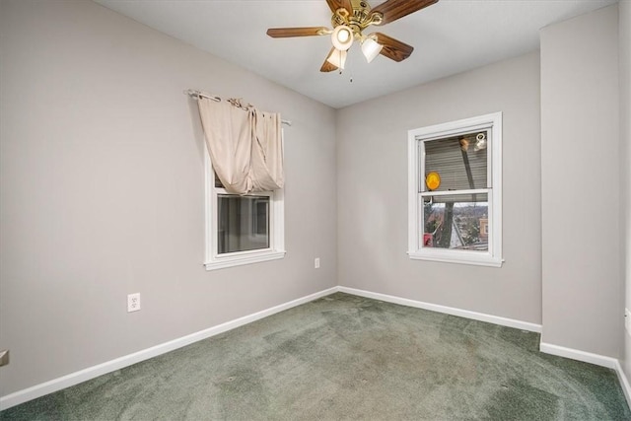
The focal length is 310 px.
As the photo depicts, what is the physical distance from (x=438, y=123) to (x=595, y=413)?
8.60 ft

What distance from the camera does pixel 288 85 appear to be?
342 cm

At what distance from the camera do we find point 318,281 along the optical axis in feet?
12.8

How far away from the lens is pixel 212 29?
239 centimetres

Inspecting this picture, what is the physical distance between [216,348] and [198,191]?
1.31 metres

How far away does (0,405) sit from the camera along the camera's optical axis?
171cm

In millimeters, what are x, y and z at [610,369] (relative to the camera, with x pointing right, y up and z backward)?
(2024, -1088, -2100)

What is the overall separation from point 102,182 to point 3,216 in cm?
53

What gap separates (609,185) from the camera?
2115mm

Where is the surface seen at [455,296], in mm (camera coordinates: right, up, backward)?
(1474, -900, -3215)

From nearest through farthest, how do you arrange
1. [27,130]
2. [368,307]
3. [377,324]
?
[27,130]
[377,324]
[368,307]

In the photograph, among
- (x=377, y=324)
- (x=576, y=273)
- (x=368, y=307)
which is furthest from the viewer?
(x=368, y=307)

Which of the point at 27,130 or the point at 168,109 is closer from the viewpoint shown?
the point at 27,130

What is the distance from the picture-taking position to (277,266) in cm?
338

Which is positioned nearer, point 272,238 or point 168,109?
point 168,109

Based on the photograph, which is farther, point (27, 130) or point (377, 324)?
point (377, 324)

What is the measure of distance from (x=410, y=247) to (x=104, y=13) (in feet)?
11.2

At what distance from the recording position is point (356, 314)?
10.7 ft

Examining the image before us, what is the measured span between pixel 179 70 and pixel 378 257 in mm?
2868

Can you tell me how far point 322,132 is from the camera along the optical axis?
397 centimetres

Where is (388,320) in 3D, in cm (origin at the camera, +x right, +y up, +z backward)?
(73, -110, -305)

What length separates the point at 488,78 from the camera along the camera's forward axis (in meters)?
2.98

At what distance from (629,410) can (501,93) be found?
2530mm
